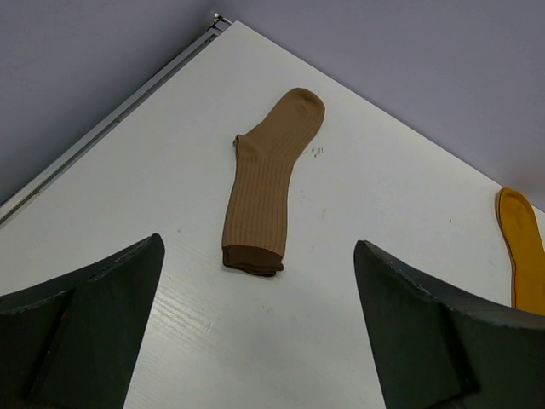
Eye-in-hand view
distant one of the tan sock at (265, 188), the spot at (77, 278): the tan sock at (265, 188)
viewer distance to the spot at (496, 155): 57 centimetres
the spot at (444, 112) observed depth: 56 centimetres
the spot at (396, 244) distance to camera: 48 centimetres
the spot at (422, 245) vs the spot at (196, 214) nearer: the spot at (196, 214)
the tan sock at (265, 188) → the spot at (444, 112) length: 35 centimetres
distance from the spot at (77, 278) to the spot at (496, 155): 66 centimetres
